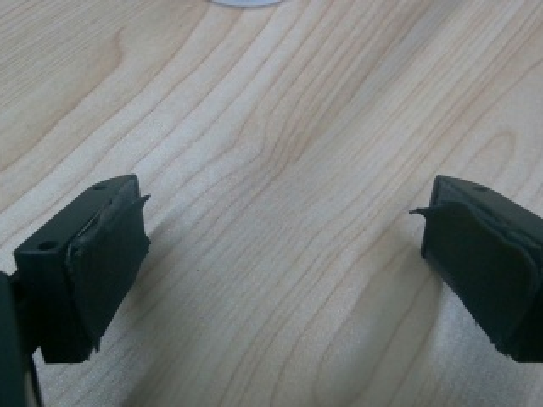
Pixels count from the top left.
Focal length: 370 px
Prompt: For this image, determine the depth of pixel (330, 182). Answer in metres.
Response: 0.112 m

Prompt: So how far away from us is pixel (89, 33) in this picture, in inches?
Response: 5.3 in

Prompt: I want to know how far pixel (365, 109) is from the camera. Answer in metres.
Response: 0.125 m

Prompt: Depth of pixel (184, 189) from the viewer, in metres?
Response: 0.109 m

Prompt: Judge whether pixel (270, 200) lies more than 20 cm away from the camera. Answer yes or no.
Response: no

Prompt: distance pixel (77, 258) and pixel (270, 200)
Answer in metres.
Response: 0.059 m

